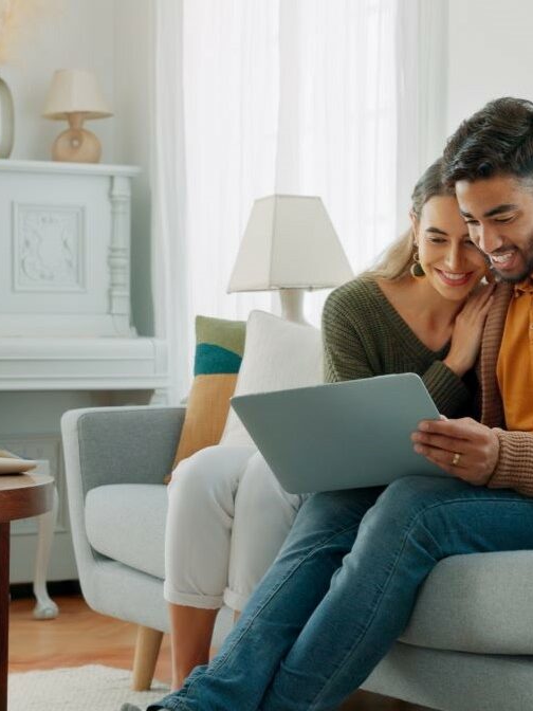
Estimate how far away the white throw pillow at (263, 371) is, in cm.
294.5
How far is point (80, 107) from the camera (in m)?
4.312
